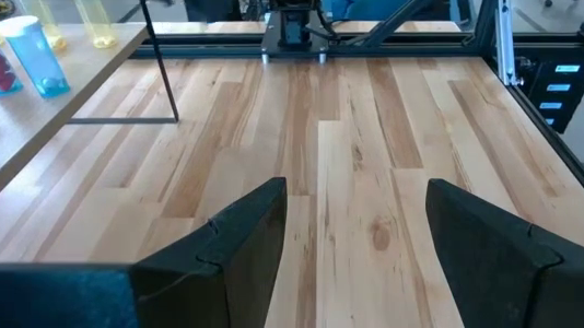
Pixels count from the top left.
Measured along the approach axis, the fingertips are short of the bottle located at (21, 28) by 7 in.
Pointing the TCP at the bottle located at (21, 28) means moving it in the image up.
